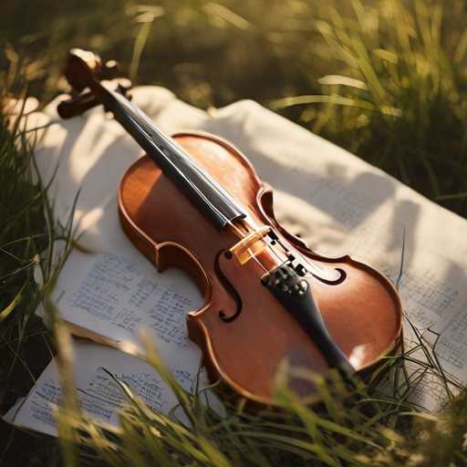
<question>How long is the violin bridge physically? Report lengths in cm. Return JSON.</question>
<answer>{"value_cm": 4.9}</answer>
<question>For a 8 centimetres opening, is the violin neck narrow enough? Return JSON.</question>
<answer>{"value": true}</answer>
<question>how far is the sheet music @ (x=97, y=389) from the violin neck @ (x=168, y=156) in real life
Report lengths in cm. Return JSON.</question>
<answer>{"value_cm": 29.1}</answer>
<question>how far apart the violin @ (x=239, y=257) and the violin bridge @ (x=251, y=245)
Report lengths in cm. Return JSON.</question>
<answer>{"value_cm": 1.9}</answer>
